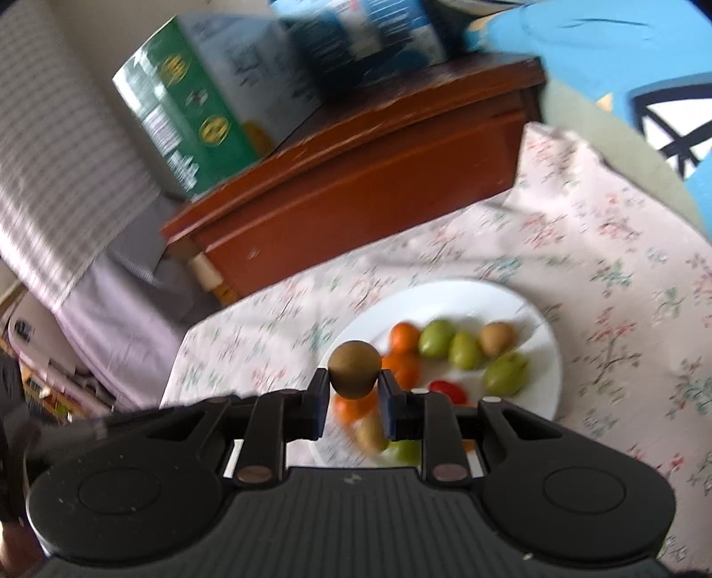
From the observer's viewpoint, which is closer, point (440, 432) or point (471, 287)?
point (440, 432)

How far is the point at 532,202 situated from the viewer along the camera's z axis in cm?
32.5

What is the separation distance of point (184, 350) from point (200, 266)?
0.614 feet

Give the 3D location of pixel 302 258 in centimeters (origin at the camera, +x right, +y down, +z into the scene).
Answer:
(-6.3, -5.3, 42.9)

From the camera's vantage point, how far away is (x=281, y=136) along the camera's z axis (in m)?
0.365

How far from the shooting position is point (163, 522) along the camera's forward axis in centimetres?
3.9

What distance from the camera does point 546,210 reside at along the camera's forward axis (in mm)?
315

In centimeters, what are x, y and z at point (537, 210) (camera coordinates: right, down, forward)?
(21.1, -10.0, 32.3)

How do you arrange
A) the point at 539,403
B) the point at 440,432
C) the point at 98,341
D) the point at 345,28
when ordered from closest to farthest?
1. the point at 440,432
2. the point at 539,403
3. the point at 345,28
4. the point at 98,341

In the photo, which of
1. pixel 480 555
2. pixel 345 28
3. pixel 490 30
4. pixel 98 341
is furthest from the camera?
pixel 98 341

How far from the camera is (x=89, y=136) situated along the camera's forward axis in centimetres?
45.0

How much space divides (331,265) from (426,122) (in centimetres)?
21.1

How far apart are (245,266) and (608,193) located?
1.405ft

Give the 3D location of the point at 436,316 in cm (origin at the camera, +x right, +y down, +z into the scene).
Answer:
(7.8, 1.6, 29.4)

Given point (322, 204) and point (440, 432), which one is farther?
point (322, 204)

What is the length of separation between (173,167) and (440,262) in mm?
328

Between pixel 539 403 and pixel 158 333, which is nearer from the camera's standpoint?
pixel 539 403

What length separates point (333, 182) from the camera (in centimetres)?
35.4

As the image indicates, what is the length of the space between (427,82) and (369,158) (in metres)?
0.113

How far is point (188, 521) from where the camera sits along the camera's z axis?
0.040 metres

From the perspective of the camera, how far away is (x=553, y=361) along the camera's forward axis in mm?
201

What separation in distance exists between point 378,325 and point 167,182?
739 millimetres

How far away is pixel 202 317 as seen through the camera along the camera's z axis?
0.653m
